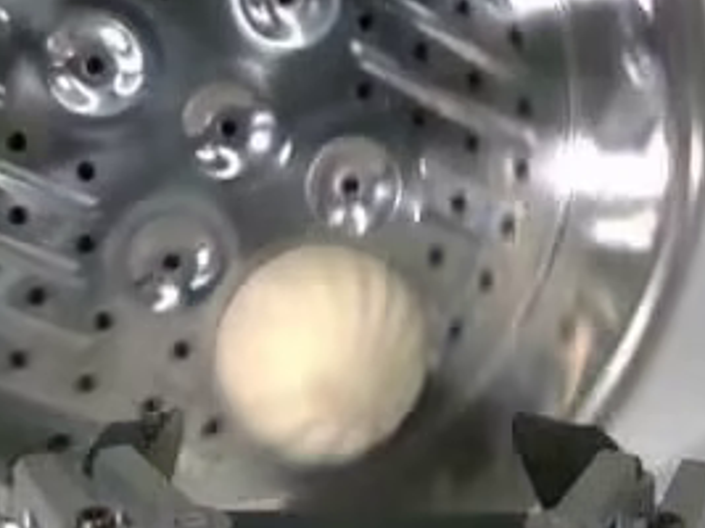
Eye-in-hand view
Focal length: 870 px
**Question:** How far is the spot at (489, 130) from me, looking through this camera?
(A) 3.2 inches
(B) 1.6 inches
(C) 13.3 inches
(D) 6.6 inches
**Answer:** C

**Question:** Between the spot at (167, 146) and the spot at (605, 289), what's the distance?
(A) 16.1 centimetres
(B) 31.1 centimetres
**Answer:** A

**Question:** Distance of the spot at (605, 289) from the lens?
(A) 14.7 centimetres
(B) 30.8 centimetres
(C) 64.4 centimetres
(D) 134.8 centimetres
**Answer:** B

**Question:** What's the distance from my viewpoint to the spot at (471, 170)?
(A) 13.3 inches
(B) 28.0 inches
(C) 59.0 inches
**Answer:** A

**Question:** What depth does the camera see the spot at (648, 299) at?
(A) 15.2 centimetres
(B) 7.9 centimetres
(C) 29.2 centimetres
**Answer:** C

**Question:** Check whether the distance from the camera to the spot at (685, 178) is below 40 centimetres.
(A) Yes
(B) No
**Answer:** A

